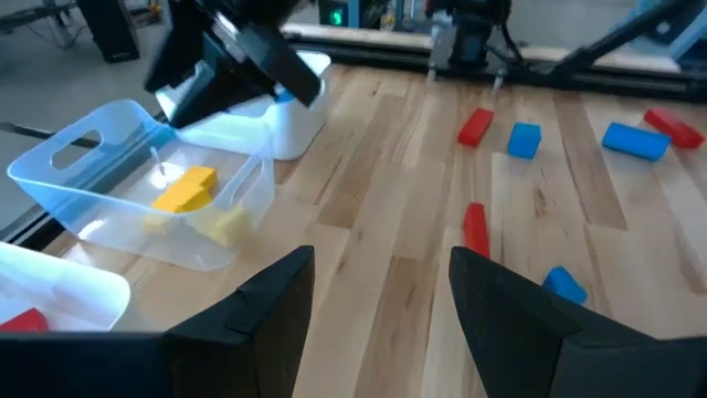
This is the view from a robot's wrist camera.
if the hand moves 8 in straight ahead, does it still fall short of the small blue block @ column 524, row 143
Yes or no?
Yes

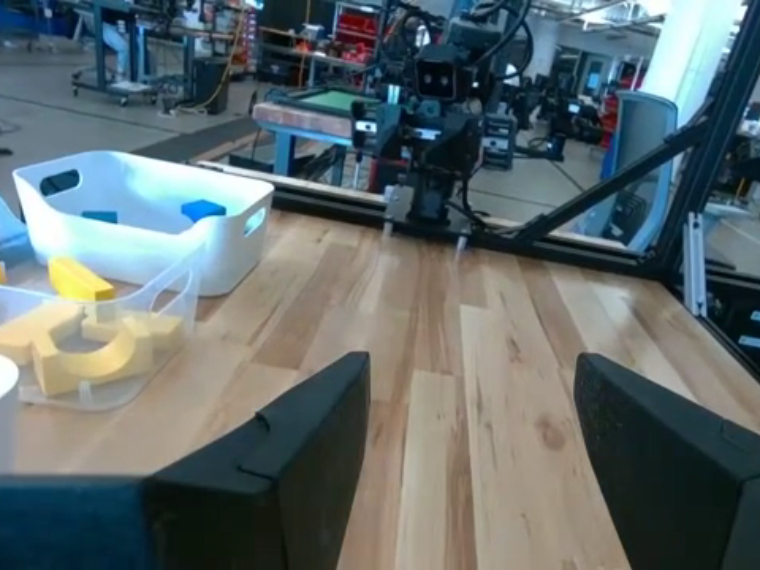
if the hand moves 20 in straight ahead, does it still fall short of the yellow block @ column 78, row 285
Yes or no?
No

